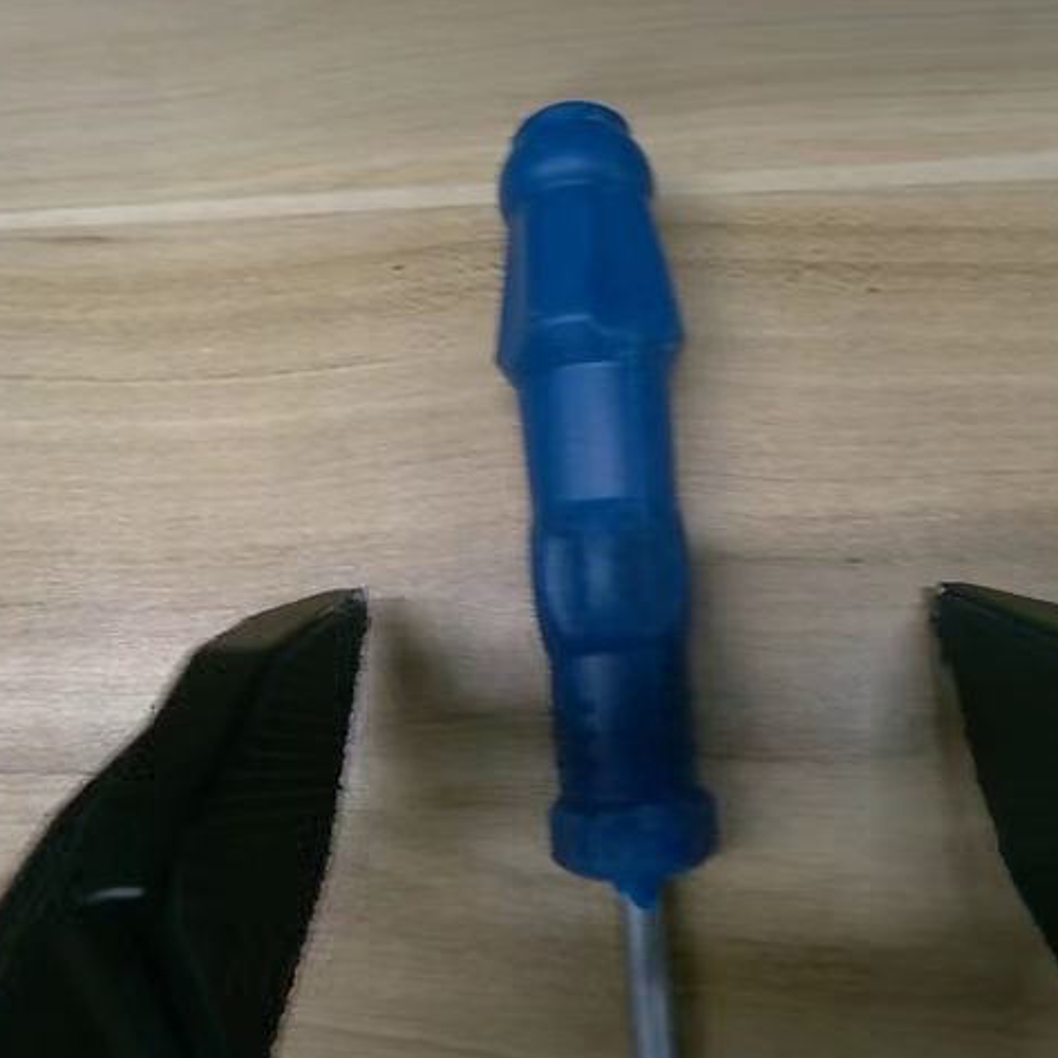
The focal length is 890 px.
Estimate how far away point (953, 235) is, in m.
0.115
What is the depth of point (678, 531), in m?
0.100
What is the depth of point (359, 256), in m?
0.125
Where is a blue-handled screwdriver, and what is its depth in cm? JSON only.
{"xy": [602, 645], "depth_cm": 9.6}
